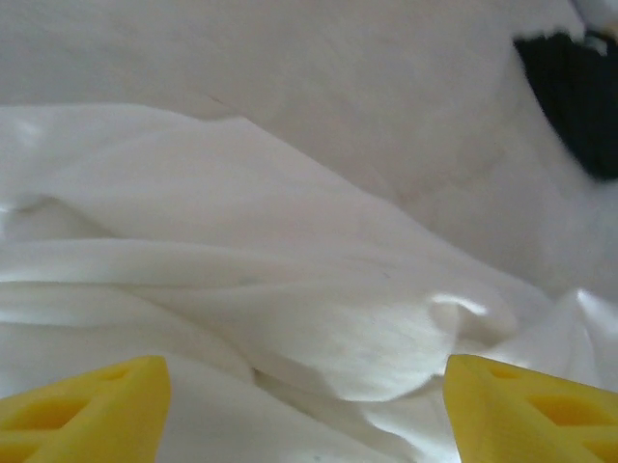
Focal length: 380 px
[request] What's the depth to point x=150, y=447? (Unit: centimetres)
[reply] 8.4cm, roughly.
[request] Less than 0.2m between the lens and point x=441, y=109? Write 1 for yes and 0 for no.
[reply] 0
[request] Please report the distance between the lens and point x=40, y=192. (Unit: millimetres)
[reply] It's 194mm away.
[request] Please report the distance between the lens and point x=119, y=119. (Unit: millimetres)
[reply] That's 228mm.
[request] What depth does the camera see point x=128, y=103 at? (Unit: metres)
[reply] About 0.233m.
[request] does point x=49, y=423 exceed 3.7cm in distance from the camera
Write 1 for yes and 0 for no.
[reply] 1
